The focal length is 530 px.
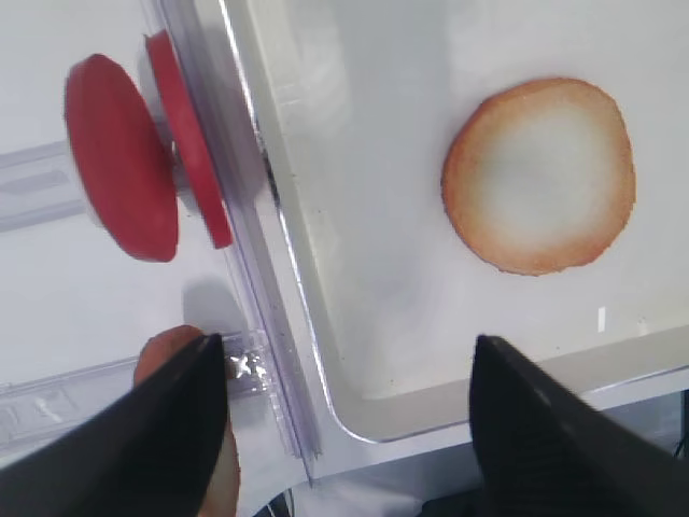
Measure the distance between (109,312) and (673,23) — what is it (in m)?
0.311

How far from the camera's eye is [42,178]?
0.822 feet

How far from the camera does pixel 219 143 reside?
25.2 centimetres

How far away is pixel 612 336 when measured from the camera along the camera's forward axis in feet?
1.000

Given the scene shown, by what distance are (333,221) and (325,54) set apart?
0.264 feet

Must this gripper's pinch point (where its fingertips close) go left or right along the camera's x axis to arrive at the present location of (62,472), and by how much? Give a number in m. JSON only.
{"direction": "left", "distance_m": 0.037}

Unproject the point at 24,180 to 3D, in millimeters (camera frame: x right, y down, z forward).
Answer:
(-151, -25, 250)

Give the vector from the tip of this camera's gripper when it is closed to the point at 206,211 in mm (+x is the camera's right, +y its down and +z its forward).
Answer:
(-50, -36, 64)

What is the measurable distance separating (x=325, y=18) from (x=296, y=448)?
0.233 m

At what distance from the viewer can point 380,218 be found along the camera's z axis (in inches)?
10.67

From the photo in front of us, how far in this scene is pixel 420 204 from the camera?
0.271 meters

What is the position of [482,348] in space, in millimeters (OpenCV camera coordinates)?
(29, 24, 110)

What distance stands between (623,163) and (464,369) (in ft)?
0.454

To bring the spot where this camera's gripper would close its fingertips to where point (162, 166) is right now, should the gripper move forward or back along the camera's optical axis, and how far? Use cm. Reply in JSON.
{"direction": "forward", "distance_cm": 9.8}

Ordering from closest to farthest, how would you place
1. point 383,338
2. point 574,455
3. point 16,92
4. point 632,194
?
point 574,455 < point 16,92 < point 632,194 < point 383,338

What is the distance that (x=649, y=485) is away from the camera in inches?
2.51

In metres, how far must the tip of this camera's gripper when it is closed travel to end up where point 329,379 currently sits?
0.179

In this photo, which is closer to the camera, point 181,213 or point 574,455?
point 574,455

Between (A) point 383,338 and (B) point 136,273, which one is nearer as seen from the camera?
(B) point 136,273

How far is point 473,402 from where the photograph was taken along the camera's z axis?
117mm

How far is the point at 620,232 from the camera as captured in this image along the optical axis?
0.284 m

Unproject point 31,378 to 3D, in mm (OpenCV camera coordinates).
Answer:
(-164, 75, 278)

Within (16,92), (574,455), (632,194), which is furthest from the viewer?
(632,194)

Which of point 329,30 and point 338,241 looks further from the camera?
point 338,241

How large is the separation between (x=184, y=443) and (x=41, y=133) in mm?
206

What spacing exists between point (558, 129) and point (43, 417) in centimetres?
30.3

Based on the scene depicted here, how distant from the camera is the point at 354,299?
11.18 inches
